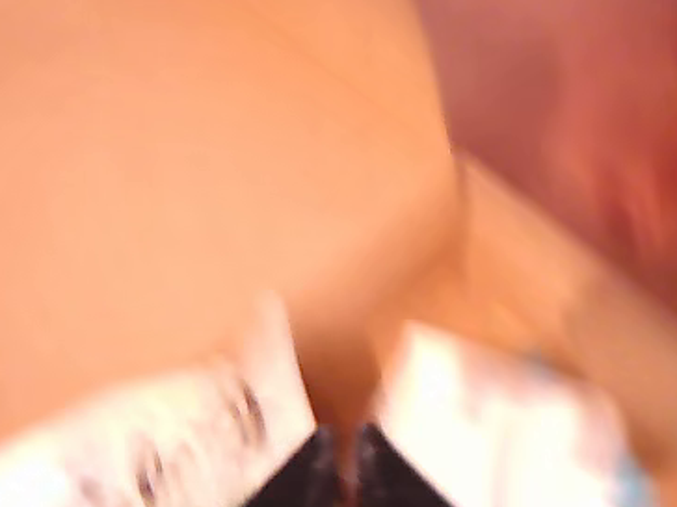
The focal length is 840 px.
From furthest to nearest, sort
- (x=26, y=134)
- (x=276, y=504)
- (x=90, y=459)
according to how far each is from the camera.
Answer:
(x=26, y=134)
(x=90, y=459)
(x=276, y=504)

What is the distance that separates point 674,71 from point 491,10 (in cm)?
8.0

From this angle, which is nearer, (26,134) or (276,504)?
(276,504)

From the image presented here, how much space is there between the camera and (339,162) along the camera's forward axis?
271mm

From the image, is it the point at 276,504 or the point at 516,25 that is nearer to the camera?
the point at 276,504

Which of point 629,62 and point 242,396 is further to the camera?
point 629,62

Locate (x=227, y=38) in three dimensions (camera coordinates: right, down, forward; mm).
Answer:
(-40, -79, 308)

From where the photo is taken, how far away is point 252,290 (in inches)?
9.89

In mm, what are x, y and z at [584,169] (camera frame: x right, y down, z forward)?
(95, -32, 329)

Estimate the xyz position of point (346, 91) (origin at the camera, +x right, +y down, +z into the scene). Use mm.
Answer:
(3, -54, 284)

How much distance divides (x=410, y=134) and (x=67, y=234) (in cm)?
11.7

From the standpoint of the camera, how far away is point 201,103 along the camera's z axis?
296mm

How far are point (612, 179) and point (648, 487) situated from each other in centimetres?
12.1

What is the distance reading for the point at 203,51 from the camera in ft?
1.010

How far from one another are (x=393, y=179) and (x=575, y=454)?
0.098 metres

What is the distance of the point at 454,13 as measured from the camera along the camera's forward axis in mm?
374

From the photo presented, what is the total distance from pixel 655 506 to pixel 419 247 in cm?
10.5

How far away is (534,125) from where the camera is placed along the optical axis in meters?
0.341

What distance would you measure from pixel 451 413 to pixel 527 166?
0.439 feet

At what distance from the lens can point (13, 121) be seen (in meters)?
0.308

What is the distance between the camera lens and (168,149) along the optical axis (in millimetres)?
289

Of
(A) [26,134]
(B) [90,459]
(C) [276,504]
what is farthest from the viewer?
(A) [26,134]

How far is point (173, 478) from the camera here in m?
0.213
